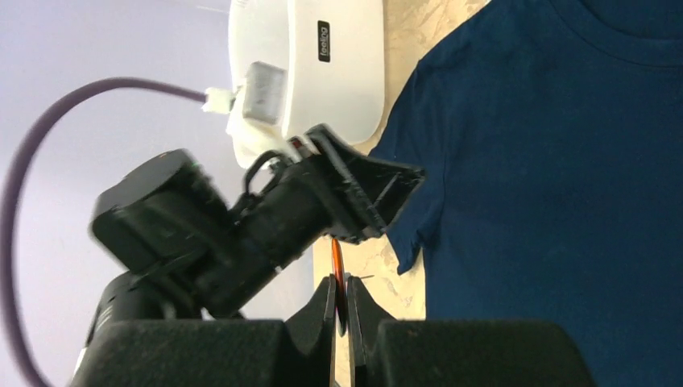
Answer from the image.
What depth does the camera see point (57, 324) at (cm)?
About 58.4 cm
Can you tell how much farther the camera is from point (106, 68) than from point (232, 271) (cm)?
About 34.3 cm
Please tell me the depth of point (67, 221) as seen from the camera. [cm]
About 57.6 cm
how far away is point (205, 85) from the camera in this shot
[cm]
About 64.8 cm
